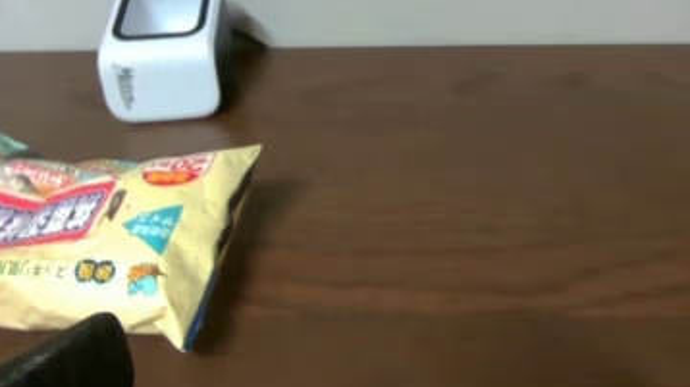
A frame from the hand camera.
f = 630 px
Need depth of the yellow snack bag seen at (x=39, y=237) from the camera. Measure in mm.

The camera is 347 mm from the yellow snack bag seen at (x=39, y=237).

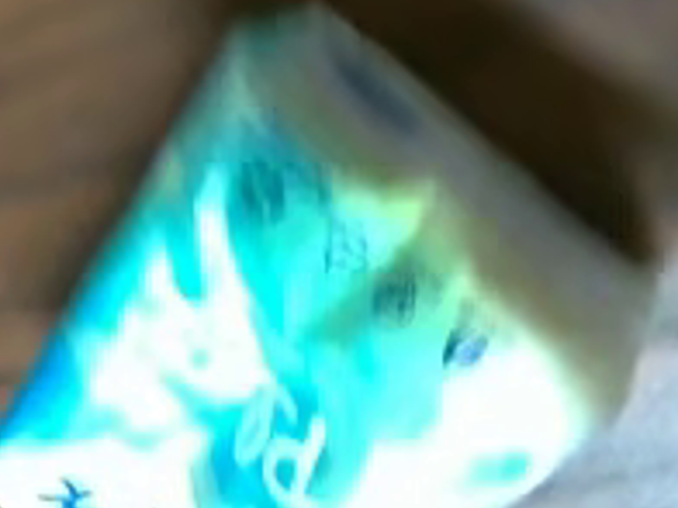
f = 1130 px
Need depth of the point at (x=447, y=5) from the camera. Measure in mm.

The camera is 126 mm from the point at (x=447, y=5).

